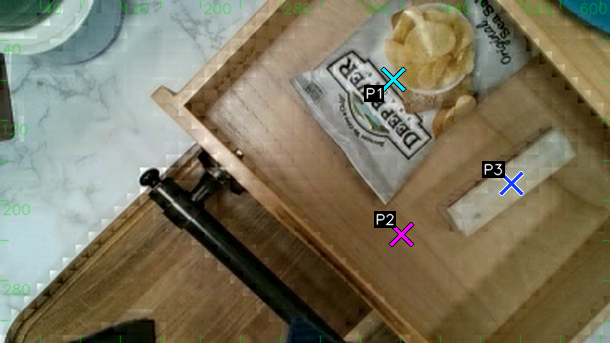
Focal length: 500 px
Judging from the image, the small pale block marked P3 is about 119 millimetres long.
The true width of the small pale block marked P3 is 29 millimetres.
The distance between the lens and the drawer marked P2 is 454 millimetres.
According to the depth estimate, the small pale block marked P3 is 421 millimetres from the camera.
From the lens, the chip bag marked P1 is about 403 millimetres away.
